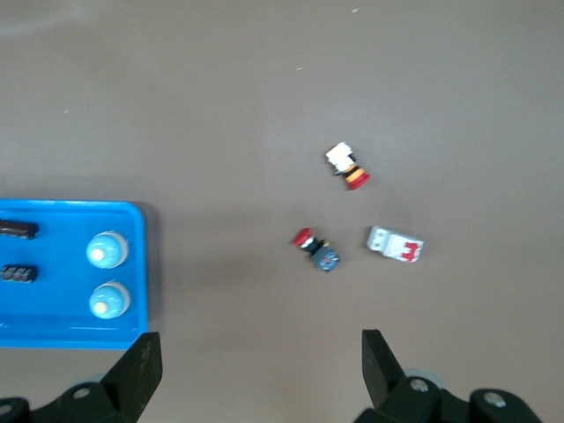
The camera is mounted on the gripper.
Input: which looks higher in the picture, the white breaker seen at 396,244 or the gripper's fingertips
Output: The white breaker seen at 396,244.
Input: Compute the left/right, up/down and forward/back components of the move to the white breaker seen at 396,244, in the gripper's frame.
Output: Right by 189 mm; down by 32 mm; forward by 364 mm.
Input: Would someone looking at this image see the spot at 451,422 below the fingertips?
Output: Yes.
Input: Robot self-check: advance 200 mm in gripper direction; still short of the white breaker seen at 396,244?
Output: Yes.
